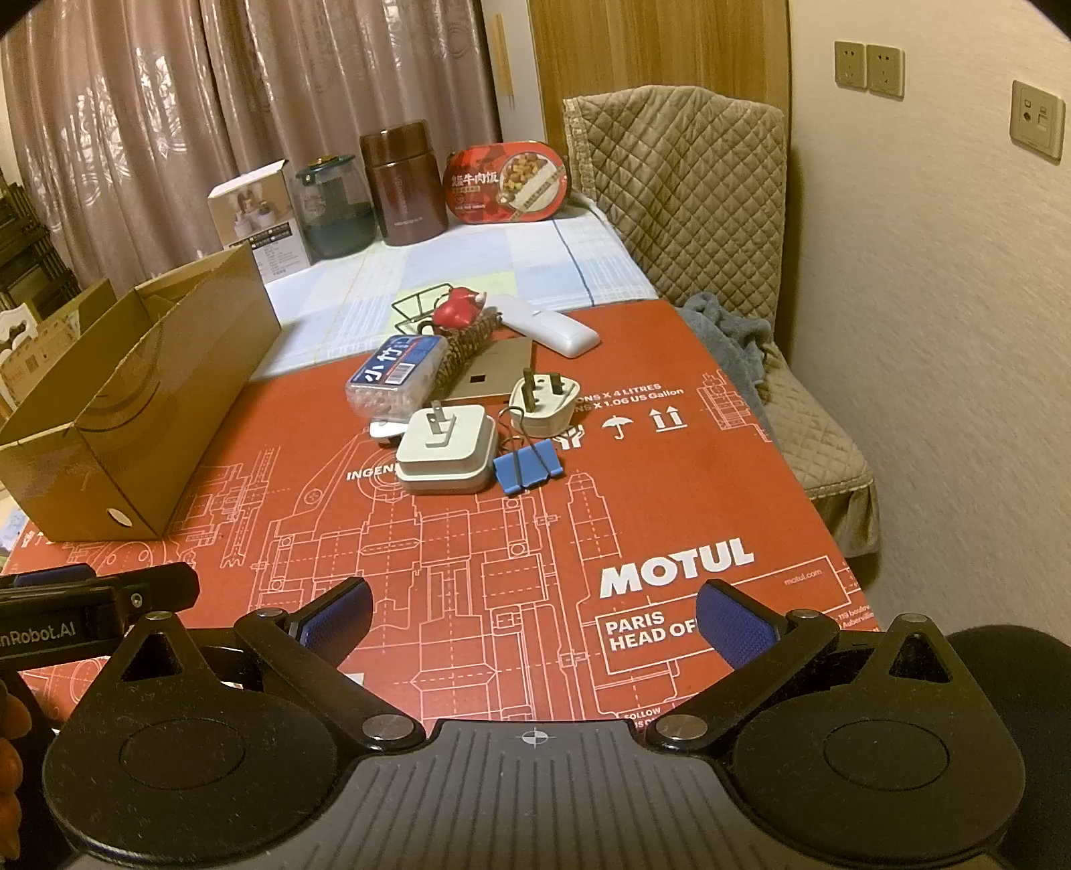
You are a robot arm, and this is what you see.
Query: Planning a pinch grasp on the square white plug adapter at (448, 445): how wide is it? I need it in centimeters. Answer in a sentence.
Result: In reality, the square white plug adapter at (448, 445) is 6.5 centimeters wide.
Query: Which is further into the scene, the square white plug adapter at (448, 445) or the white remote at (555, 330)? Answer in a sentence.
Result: Between the square white plug adapter at (448, 445) and the white remote at (555, 330), the greater distance from the camera belongs to the white remote.
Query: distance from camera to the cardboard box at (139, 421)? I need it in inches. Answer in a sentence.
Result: From where the picture was taken, the cardboard box at (139, 421) is about 12.4 inches away.
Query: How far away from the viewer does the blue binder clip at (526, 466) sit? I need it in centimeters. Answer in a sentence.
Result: The blue binder clip at (526, 466) is at a depth of 32.5 centimeters.
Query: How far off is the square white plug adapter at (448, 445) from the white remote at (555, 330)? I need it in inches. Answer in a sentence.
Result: Measured point to point, the white remote at (555, 330) and the square white plug adapter at (448, 445) are 6.8 inches apart.
